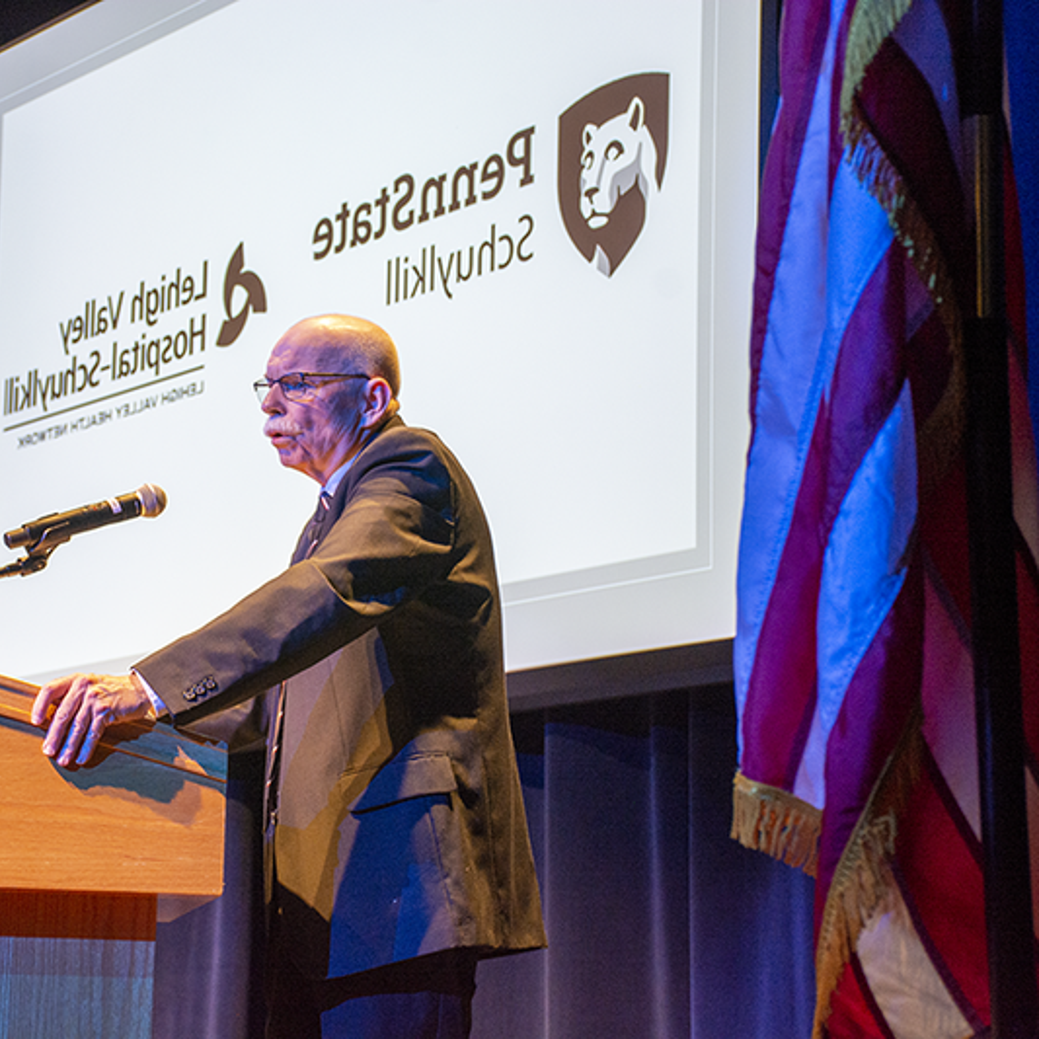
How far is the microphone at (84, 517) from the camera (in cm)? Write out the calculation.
Edges: (4, 545), (166, 494)
True span across the view ≈ 23.1 cm
Span in pixels = √((166 - 4)² + (545 - 494)²) = 170 px
Focal length ≈ 3750 px
Depth = focal length × true span / span in pixels = 3750 × 23.1 / 170 = 509.6 cm
